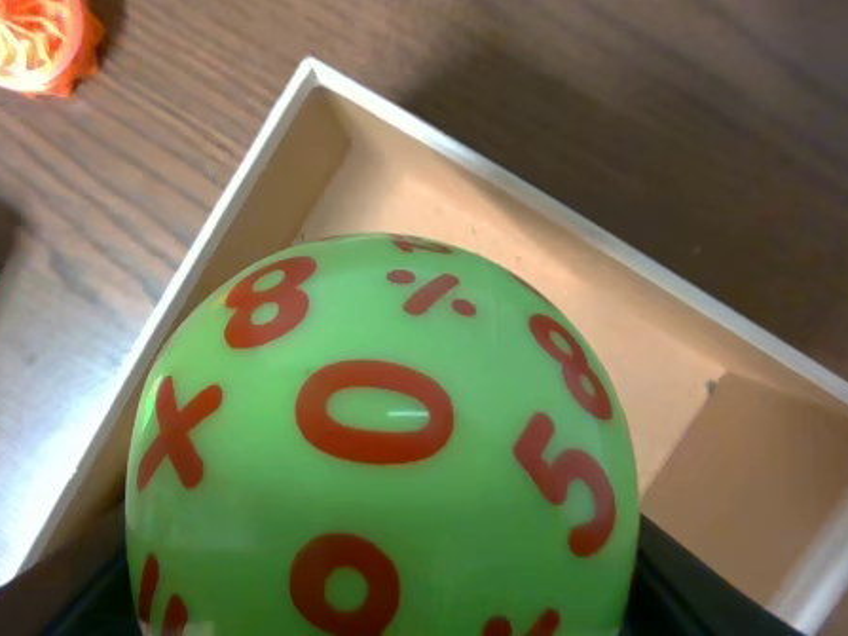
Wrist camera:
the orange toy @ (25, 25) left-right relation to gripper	left
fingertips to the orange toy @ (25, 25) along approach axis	191 mm
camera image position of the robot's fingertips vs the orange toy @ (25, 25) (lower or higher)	lower
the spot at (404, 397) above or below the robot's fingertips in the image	above
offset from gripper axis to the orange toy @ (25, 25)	left by 141 mm / up by 67 mm
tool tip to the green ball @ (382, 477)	40 mm
